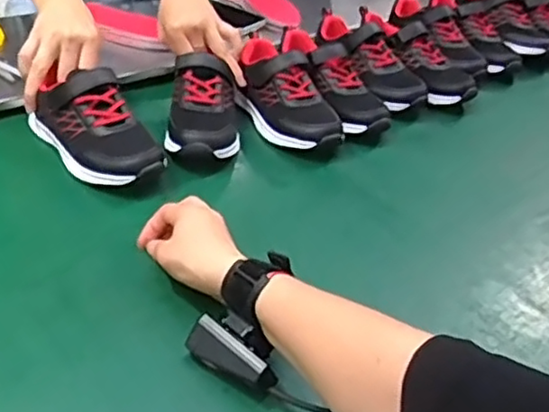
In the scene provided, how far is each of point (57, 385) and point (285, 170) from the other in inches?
14.43

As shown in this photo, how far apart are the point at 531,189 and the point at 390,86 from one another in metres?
0.222

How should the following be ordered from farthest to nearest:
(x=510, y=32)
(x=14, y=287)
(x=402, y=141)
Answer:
(x=510, y=32) → (x=402, y=141) → (x=14, y=287)

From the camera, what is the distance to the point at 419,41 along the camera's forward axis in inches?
36.64

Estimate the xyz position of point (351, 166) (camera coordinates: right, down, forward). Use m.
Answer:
(0.088, -0.047, 0.758)

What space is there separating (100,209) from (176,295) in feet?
0.445

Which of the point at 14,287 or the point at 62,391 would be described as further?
the point at 14,287

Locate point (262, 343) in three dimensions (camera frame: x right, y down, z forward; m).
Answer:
(-0.009, 0.099, 0.489)

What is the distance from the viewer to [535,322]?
0.603 m

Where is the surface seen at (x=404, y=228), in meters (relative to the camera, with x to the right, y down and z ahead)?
(0.133, 0.022, 0.687)

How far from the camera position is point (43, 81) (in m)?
0.710

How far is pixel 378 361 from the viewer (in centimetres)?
38.1

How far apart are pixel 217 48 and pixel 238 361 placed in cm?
44.3

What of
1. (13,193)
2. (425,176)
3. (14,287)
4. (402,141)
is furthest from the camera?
(402,141)

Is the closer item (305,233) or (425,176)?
(305,233)

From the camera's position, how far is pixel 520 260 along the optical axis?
0.667 m

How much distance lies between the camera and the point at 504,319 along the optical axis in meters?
0.604

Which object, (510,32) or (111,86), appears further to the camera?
(510,32)

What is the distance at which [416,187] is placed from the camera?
0.729 metres

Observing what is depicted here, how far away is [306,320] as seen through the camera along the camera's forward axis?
43.2 cm

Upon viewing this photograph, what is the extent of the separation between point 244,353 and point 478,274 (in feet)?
0.906

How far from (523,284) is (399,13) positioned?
57.9 cm

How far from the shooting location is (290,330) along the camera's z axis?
1.462 feet
